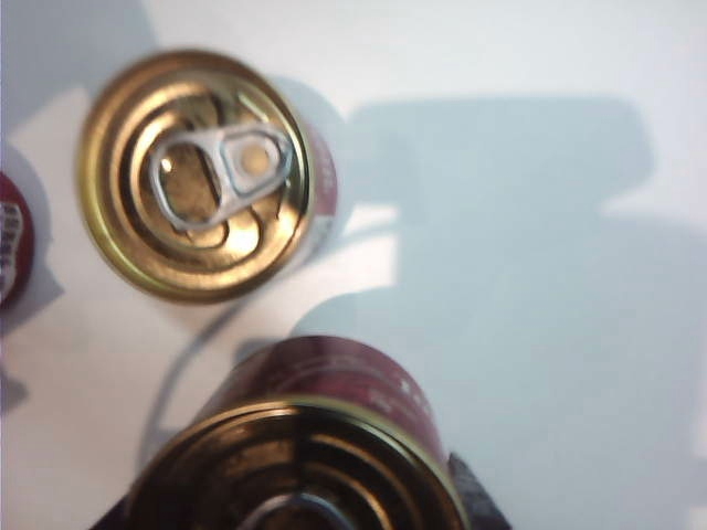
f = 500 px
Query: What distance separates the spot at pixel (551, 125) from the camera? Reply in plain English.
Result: It's roughly 13.5 cm from the lens.
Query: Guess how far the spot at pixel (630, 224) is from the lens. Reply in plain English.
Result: I'd estimate 13.6 cm.
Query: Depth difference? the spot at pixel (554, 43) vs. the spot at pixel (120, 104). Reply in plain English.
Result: The spot at pixel (554, 43) is 2.2 cm farther back.
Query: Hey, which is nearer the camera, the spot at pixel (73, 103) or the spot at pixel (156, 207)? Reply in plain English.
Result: The spot at pixel (156, 207) is nearer the lens.
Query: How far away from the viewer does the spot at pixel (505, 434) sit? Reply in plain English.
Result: 14.8 cm, roughly.
